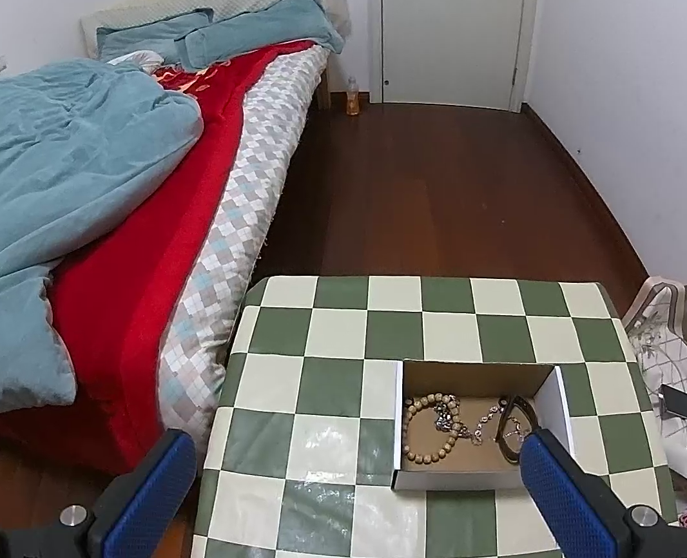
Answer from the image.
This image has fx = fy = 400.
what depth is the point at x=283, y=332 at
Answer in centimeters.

52

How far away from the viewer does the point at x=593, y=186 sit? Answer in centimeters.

144

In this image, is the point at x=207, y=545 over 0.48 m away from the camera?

no

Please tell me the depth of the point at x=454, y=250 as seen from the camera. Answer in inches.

51

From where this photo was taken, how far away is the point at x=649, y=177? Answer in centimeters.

103

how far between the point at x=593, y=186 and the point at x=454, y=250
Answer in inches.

31

